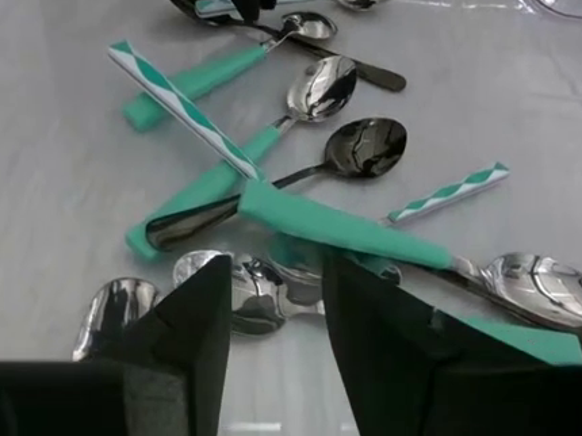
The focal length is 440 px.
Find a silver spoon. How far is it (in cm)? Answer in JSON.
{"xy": [127, 297], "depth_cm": 17.9}
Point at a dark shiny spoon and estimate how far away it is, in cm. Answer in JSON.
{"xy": [364, 146], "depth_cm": 25.5}
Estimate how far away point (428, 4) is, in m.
0.385
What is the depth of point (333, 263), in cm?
9.9
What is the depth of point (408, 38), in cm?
35.1
